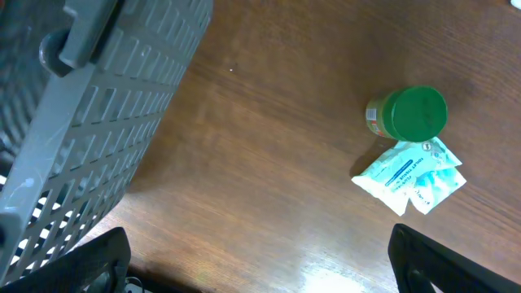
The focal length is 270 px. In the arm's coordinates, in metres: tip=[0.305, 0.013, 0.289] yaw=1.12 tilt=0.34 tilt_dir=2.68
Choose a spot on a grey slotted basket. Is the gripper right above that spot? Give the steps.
Grey slotted basket: pixel (103, 104)
Going straight down, the gripper lands at: (260, 147)
Offset right in the picture ≈ -0.108 m
Offset up in the picture ≈ 0.052 m
Picture right, in the arm's axes = (cos(yaw), sin(yaw)) = (cos(1.12), sin(1.12)) = (0.436, 0.900)
Picture up, in the arm's axes = (-sin(yaw), cos(yaw)) = (-0.900, 0.436)
Move = offset right · picture right + offset up · picture up = -0.108 · (0.436, 0.900) + 0.052 · (-0.900, 0.436) = (-0.094, -0.075) m
New position = tip + move = (0.305, 0.013) + (-0.094, -0.075) = (0.211, -0.062) m
Distance to move = √((-0.094)² + (-0.075)²) = 0.120 m
Lined up (within 0.02 m)? 0.120 ≥ 0.02, so no
